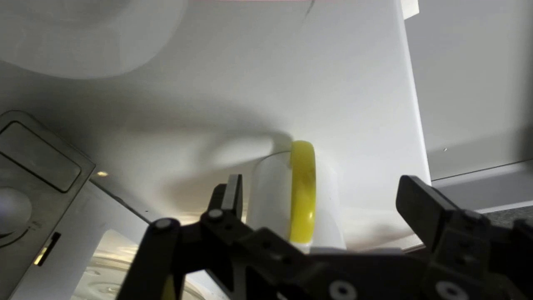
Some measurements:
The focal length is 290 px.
Q: I'd like to know the width of the yellow handle.
A: about 1.5 centimeters
Q: What does the yellow handle measure lengthwise?
A: about 7.2 centimeters
Q: What's the distance to the yellow handle from the camera position?
A: about 17.9 centimeters
